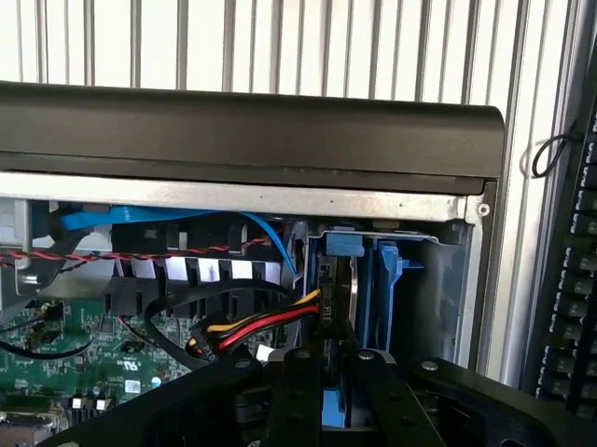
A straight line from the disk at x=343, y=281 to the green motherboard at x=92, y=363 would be 0.27 m long.
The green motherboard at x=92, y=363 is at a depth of 0.32 m.
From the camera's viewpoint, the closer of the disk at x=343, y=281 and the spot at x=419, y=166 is the spot at x=419, y=166.
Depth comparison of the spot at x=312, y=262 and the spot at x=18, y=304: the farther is the spot at x=18, y=304.
